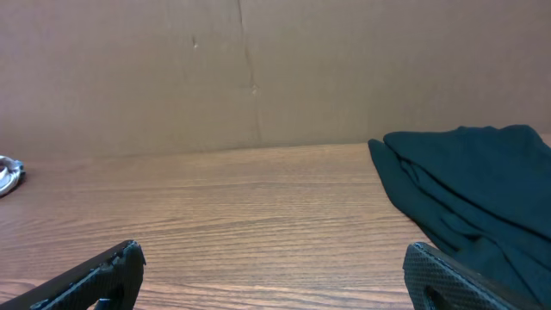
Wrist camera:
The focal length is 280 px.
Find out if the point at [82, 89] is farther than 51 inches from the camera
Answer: No
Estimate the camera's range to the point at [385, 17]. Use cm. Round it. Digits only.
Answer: 52
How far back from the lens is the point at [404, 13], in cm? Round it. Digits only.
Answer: 51
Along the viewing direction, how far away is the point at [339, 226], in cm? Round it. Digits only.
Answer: 38
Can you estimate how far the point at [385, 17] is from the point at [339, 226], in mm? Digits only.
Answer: 396
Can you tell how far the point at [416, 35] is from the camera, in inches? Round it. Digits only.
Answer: 21
